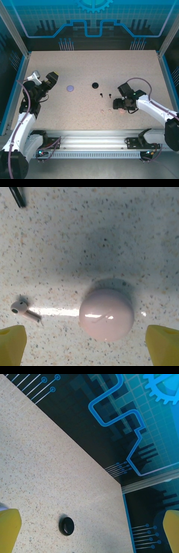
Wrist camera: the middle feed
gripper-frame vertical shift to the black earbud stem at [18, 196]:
up by 80 millimeters
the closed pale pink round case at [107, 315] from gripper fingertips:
40 millimeters
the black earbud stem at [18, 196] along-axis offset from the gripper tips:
74 millimeters
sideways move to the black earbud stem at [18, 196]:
left by 57 millimeters
